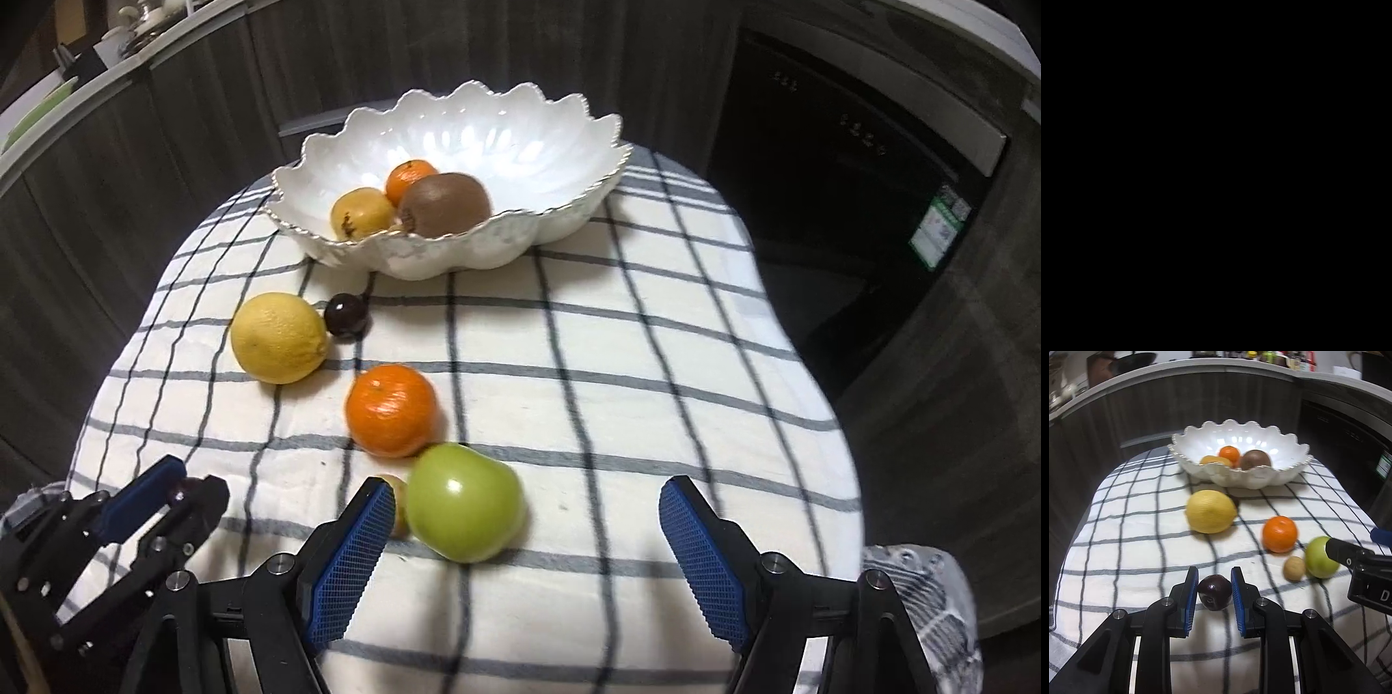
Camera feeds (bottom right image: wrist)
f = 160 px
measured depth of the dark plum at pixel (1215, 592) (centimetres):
10.6
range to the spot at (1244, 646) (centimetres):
11.8
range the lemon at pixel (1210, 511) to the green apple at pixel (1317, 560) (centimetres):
12.8
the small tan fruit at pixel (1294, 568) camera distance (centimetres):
15.5
